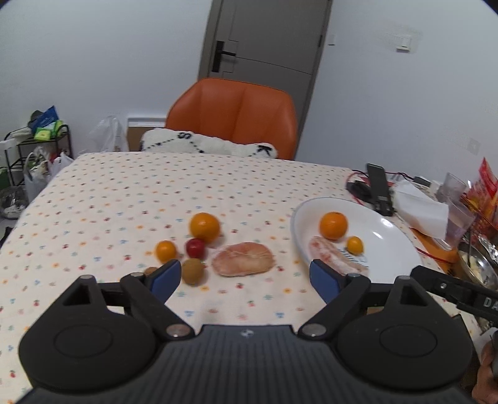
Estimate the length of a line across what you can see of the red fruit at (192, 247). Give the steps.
Actual span: about 2.3 cm
Edge pixels: (185, 247), (206, 249)
Span in pixels = sqrt((206 - 185)^2 + (249 - 247)^2) = 21 px
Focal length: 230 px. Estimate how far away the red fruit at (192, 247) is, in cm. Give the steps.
Distance = focal length * actual span / span in pixels = 230 * 2.3 / 21 = 25.2 cm
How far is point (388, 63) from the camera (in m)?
0.87
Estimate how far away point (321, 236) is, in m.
0.32
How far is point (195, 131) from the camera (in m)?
0.80
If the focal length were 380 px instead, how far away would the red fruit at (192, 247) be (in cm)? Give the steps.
Distance = focal length * actual span / span in pixels = 380 * 2.3 / 21 = 41.6 cm
